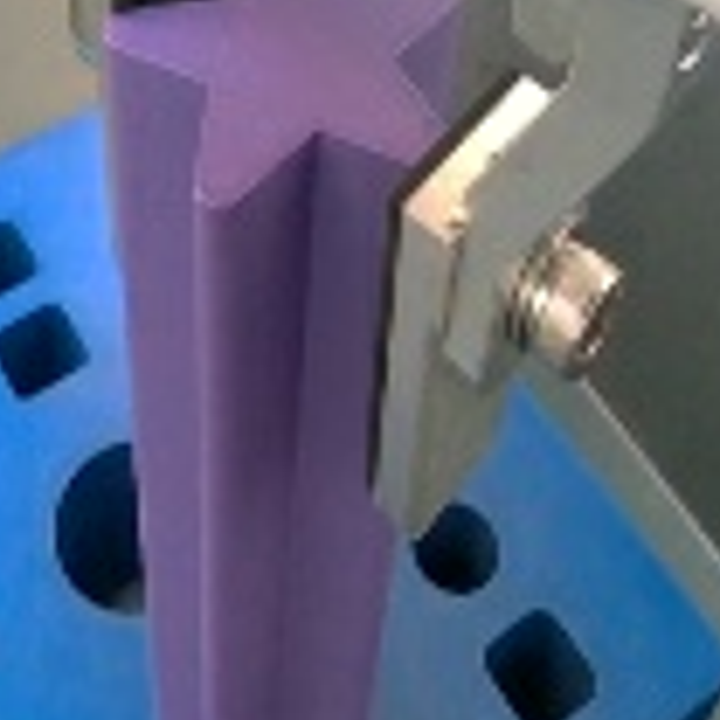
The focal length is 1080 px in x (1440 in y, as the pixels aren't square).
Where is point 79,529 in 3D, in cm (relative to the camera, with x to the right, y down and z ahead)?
(-7.7, 3.5, 28.9)

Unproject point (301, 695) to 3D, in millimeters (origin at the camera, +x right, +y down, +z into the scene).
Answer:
(-10, 43, 181)

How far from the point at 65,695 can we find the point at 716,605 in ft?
0.662

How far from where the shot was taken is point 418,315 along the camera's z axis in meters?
0.118

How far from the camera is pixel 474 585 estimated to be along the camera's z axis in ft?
0.984

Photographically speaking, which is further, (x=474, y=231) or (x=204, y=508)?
(x=204, y=508)

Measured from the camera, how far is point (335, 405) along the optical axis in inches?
5.80

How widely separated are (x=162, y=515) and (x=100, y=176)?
0.640 feet

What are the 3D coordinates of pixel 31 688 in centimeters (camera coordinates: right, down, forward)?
(-7.8, 5.8, 24.5)

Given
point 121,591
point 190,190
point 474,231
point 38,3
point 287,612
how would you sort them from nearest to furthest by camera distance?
1. point 474,231
2. point 190,190
3. point 287,612
4. point 121,591
5. point 38,3

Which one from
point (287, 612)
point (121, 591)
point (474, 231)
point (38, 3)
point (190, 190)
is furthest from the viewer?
point (38, 3)

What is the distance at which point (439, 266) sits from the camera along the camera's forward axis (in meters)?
0.114

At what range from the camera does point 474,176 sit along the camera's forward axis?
116 mm

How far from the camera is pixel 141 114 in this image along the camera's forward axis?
13.5 centimetres

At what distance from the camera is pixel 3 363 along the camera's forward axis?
12.11 inches

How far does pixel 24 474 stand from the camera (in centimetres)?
27.8

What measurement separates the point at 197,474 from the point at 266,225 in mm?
41

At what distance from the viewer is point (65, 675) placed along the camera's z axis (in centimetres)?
24.8

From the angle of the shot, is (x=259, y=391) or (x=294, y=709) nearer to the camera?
(x=259, y=391)

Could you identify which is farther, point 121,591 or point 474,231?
point 121,591

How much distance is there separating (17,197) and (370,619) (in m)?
0.210

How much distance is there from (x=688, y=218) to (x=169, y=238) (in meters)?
0.242
